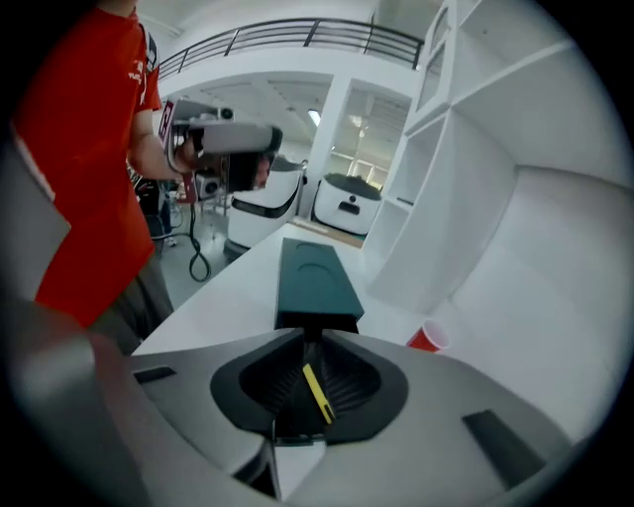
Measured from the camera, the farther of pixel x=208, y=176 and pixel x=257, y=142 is pixel x=208, y=176.
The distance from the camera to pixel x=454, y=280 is 0.318 meters.
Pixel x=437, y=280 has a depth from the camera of 0.330 meters.
